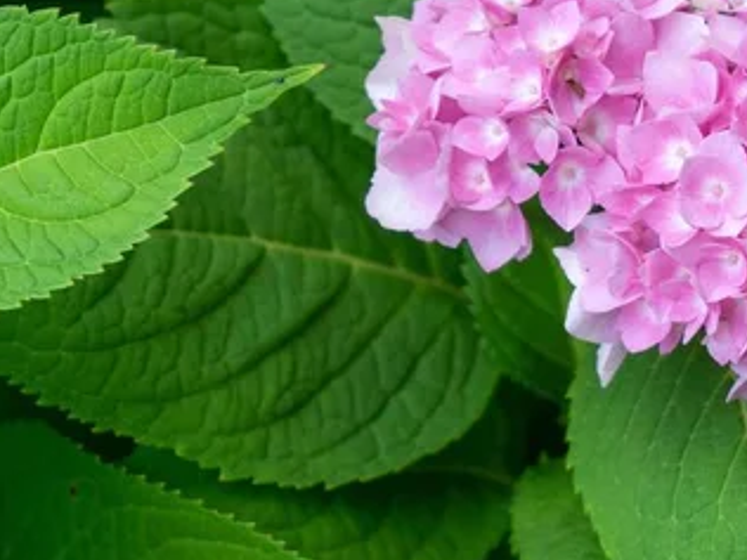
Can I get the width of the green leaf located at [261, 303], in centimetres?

About 8.2cm.

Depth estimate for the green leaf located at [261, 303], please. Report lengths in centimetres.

About 56.3cm.

